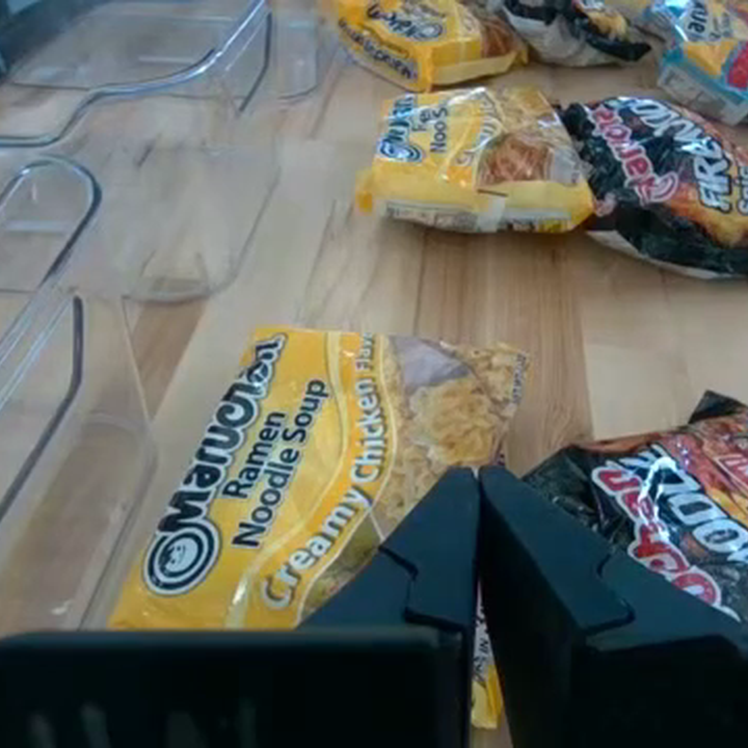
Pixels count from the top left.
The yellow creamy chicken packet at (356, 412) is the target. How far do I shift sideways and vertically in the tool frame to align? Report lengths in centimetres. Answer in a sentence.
Shift 2.9cm left and 3.3cm down.

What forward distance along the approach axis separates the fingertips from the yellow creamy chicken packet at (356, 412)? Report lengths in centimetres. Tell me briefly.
11.5cm more.

